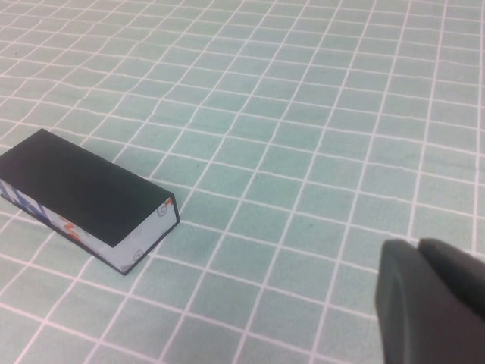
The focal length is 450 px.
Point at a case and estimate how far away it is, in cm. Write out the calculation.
Position in the image: (83, 193)
Edge pixels: (60, 234), (107, 161)
Apparent span = sqrt((107 - 60)^2 + (234 - 161)^2) = 87 px
Actual span ≈ 7.4 cm
Distance from the camera = focal length * actual span / apparent span = 450 * 7.4 / 87 = 38.3 cm
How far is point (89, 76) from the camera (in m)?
0.610
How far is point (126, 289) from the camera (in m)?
0.358
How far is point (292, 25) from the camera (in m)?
0.664
